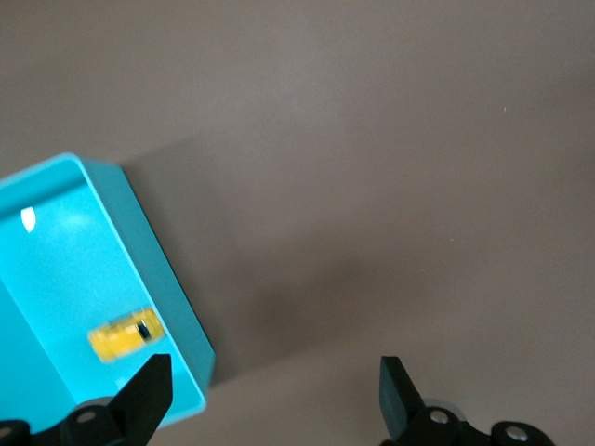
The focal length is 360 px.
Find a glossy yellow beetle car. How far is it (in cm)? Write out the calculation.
Location: (118, 338)
Opposite edges: (120, 319), (133, 351)
Size in the image = √((133 - 120)² + (351 - 319)²) = 35 px
True size ≈ 4.8 cm
Depth = focal length · true size / size in the image = 360 · 4.8 / 35 = 49.4 cm
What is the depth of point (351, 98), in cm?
45.0
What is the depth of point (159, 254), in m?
0.47
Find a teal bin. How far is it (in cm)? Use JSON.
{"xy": [84, 262], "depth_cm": 48.6}
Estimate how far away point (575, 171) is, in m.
0.47
